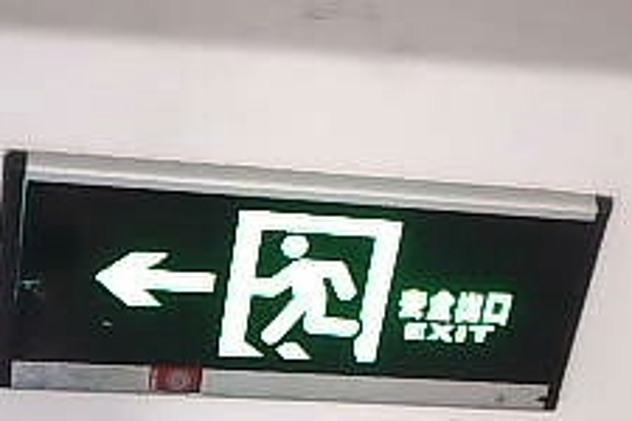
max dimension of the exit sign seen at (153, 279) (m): 0.383
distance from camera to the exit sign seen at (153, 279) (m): 0.794
